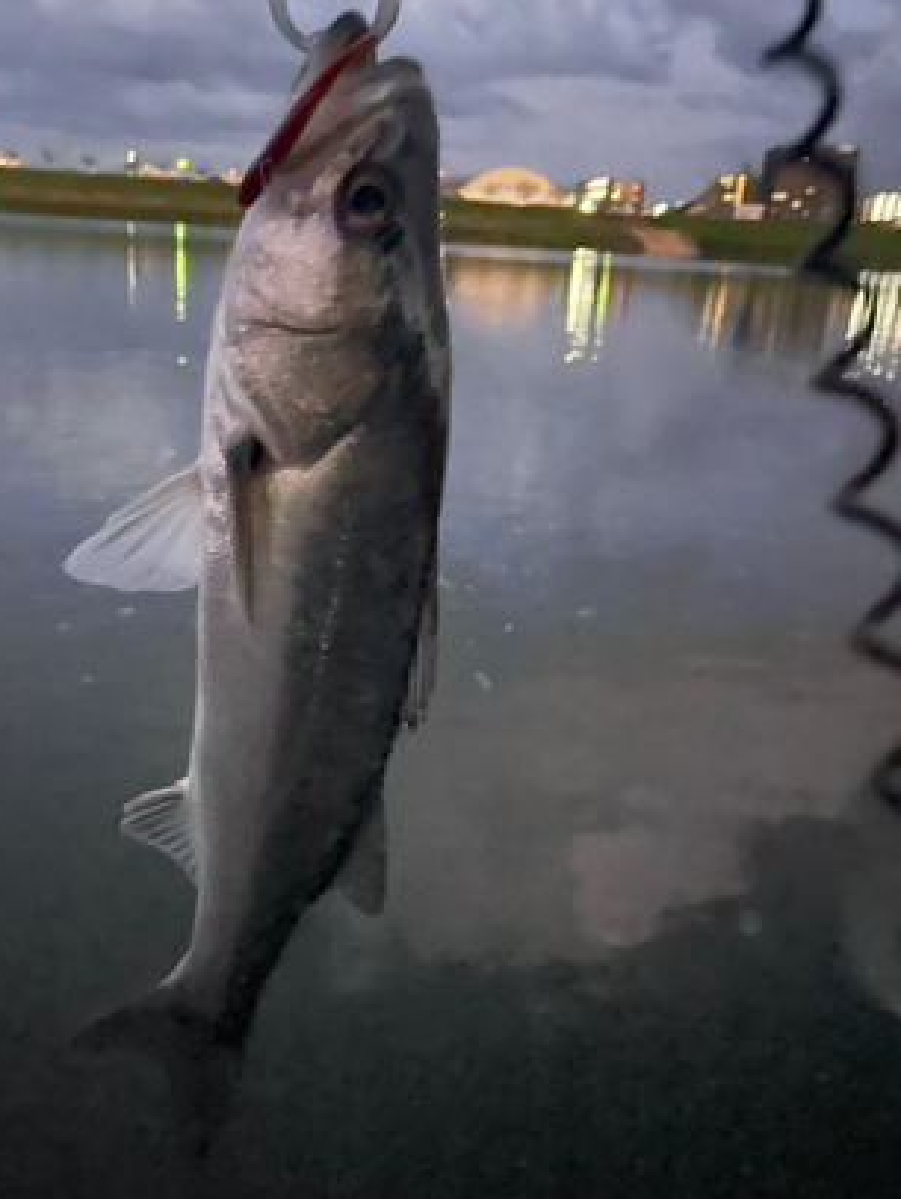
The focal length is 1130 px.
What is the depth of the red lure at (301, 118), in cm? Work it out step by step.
Endpoints: (371, 32), (238, 203)
Physical size ≈ 6.2 cm
Apparent size = √((371 − 238)² + (203 − 32)²) = 217 px
Distance = focal length × physical size / apparent size = 1130 × 6.2 / 217 = 32.3 cm
